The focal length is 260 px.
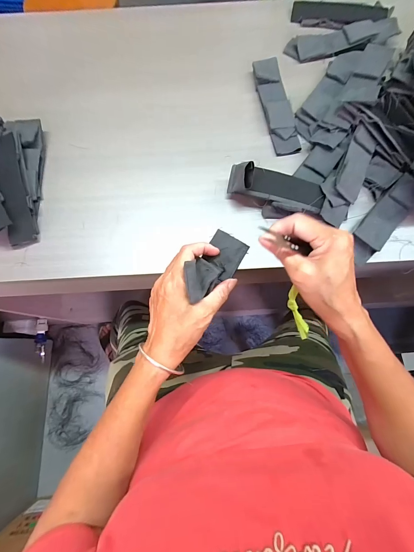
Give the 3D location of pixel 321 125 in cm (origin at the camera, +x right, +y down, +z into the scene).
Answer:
(19.8, -25.9, 44.8)

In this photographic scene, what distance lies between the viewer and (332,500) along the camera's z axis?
189 millimetres

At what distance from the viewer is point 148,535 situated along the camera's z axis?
181 mm

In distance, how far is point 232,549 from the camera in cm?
16.8

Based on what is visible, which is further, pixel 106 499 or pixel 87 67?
pixel 87 67

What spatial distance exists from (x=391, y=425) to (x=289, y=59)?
2.054 ft

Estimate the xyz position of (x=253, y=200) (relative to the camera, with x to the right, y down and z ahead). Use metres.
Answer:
(0.076, -0.123, 0.421)

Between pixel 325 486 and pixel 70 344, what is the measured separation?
1.131 m

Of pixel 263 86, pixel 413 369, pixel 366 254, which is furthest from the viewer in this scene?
pixel 413 369

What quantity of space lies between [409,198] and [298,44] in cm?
36.3

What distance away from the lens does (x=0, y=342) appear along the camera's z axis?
0.898m

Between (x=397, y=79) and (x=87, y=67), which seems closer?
(x=397, y=79)

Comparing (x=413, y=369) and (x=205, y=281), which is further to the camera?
(x=413, y=369)

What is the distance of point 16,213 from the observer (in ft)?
1.351

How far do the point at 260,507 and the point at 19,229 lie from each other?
0.471 metres

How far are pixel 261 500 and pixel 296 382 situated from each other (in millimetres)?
218

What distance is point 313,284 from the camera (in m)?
0.246

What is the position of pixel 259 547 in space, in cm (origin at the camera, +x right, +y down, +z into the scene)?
(3.4, 17.6, 16.8)

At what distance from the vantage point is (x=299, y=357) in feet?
1.586

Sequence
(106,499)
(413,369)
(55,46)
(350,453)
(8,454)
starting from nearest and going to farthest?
(350,453)
(106,499)
(55,46)
(8,454)
(413,369)

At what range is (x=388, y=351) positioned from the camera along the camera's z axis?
264mm

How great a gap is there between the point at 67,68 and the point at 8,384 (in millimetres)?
989

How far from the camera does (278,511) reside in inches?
7.40
